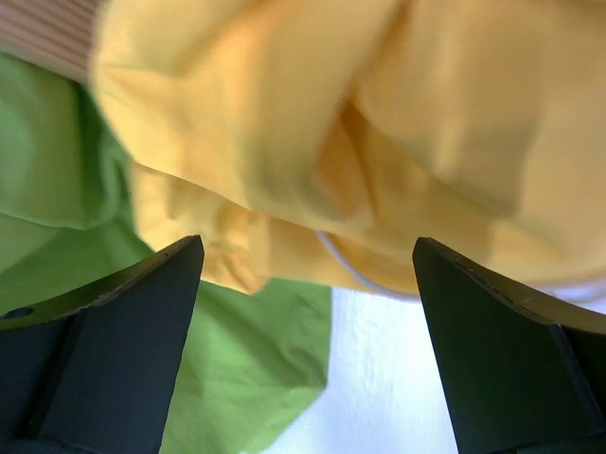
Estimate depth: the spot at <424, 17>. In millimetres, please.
Around 127 millimetres.
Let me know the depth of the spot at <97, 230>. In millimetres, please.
Around 266 millimetres.
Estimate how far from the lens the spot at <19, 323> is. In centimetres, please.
Around 6.1 centimetres.
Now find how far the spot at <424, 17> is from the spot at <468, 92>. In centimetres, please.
Around 3.0 centimetres.
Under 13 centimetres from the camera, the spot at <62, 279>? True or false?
False.
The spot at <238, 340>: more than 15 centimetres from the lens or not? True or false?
True.
